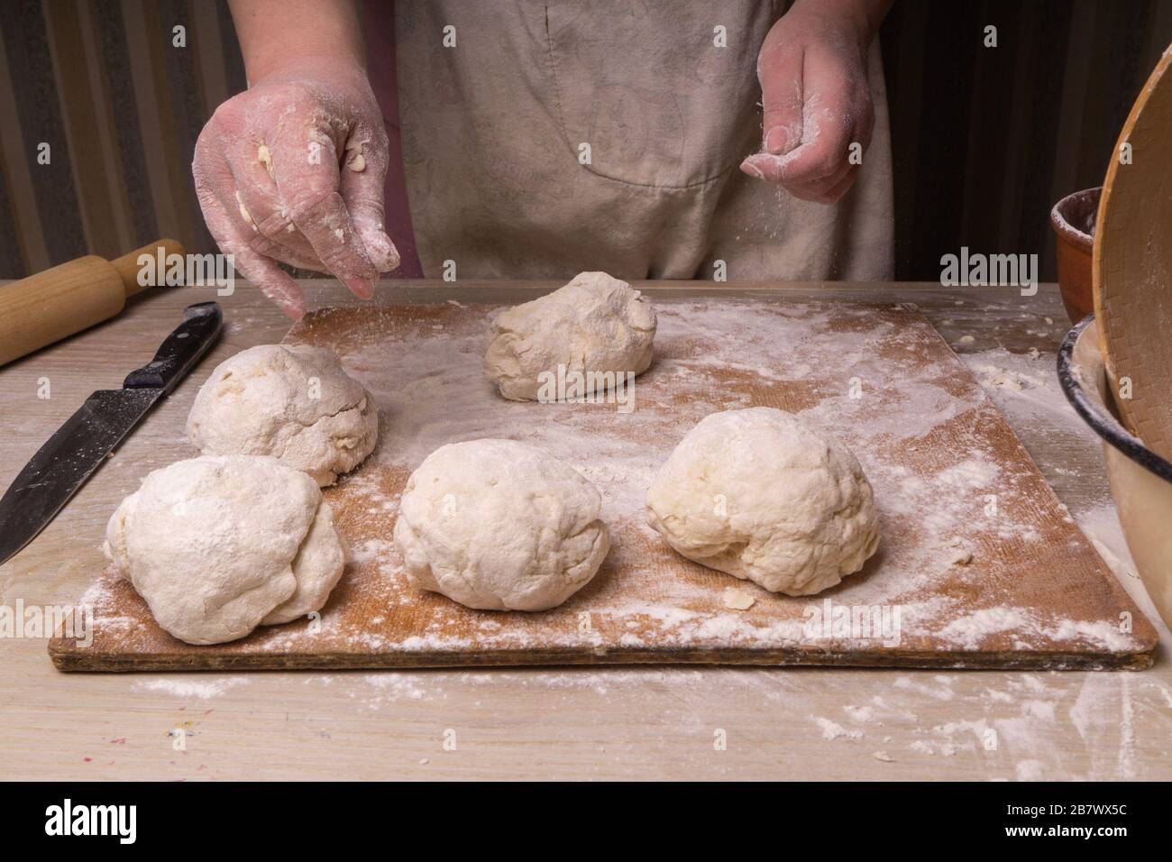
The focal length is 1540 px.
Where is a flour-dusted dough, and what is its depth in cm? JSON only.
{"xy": [225, 546], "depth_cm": 64.9}
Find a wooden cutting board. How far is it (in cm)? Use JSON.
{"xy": [640, 576], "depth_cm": 68.6}
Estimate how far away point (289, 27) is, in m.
0.822
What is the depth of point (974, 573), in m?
0.677
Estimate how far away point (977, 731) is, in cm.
60.4
